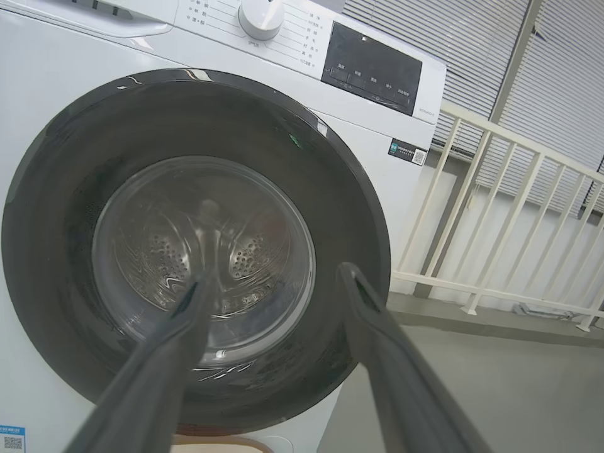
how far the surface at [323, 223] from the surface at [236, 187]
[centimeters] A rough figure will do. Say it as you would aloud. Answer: fourteen centimetres
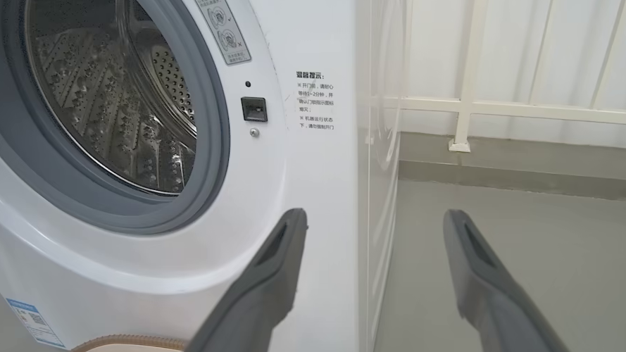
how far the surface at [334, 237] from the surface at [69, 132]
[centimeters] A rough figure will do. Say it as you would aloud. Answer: forty-three centimetres
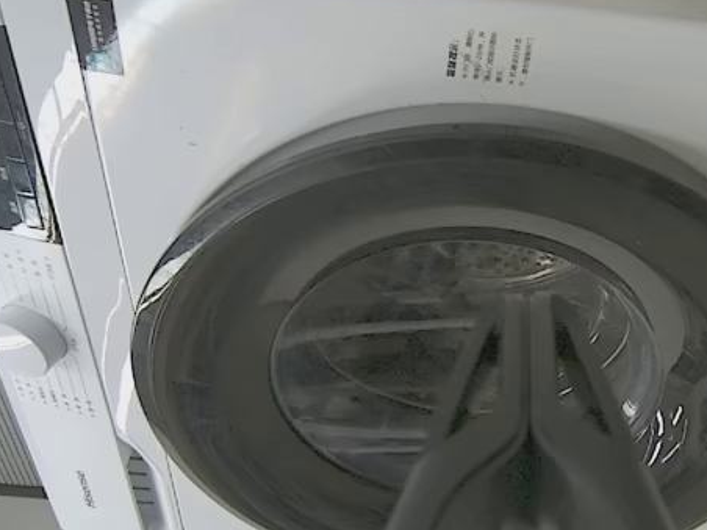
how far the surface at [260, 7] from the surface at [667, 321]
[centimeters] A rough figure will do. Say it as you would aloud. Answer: thirty-four centimetres
